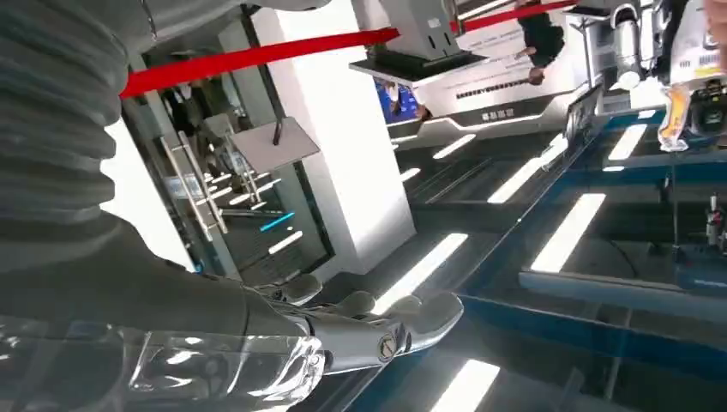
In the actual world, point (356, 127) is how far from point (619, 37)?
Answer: 2.23 m
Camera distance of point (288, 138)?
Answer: 1.55 m
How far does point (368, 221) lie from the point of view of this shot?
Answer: 3.67 m
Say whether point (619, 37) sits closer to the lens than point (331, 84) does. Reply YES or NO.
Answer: YES
